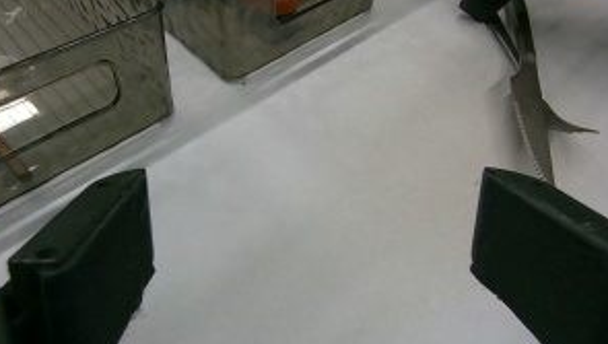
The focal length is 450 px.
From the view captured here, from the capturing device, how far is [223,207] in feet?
0.786

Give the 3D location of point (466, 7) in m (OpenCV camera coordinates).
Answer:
(0.128, -0.131, 0.358)

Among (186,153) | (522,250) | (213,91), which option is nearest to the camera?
(522,250)

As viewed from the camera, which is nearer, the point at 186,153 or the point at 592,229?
the point at 592,229

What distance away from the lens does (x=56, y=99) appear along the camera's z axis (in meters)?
0.266

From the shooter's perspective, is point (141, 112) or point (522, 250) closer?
point (522, 250)

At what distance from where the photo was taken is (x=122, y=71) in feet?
0.719

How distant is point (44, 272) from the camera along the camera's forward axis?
0.061m

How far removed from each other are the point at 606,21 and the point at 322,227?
0.330m

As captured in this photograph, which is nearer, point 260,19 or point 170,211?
point 170,211

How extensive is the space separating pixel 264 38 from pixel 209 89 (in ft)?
0.161

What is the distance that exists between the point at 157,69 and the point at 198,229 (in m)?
0.090

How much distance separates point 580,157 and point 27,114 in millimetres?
342

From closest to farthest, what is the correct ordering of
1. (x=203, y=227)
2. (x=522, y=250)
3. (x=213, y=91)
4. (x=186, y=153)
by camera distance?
(x=522, y=250) < (x=203, y=227) < (x=186, y=153) < (x=213, y=91)

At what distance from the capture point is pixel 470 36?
356 mm

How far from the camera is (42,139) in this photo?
210mm

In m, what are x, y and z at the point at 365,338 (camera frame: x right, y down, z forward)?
(0.028, 0.076, 0.208)

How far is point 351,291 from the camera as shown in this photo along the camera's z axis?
0.220 m

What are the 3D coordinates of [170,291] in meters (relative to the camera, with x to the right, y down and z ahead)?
(-0.064, 0.057, 0.209)

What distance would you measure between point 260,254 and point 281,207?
0.100 ft

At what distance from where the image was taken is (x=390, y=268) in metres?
0.230

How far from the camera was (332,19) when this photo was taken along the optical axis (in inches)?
12.90

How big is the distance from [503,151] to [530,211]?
0.731 feet
